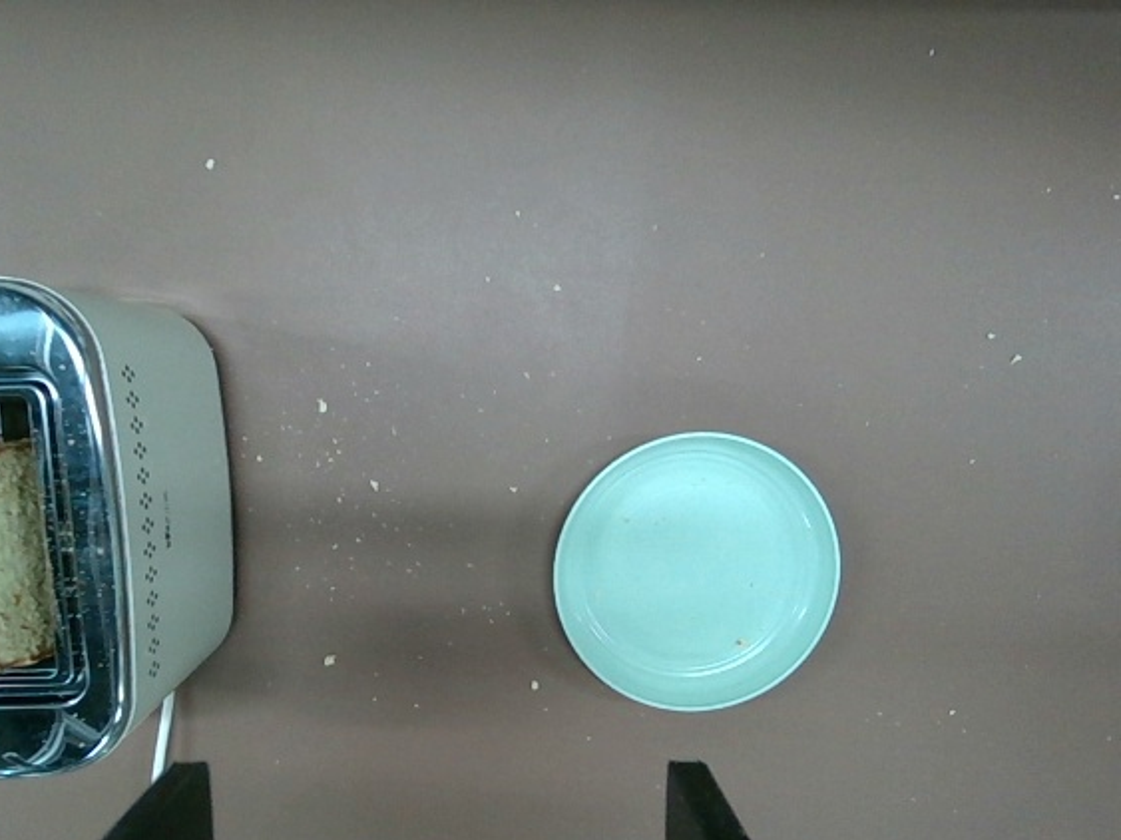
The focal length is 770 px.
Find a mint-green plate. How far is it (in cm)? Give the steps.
Pixel: (697, 562)
Endpoints: (554, 571), (839, 571)
Span in the image = 839 - 554 = 285 px
True span: about 19.8 cm
Distance from the camera = focal length * true span / span in the image = 770 * 19.8 / 285 = 53.5 cm
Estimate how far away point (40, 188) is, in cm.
51.7
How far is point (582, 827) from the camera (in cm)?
58.3
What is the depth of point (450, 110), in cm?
51.0
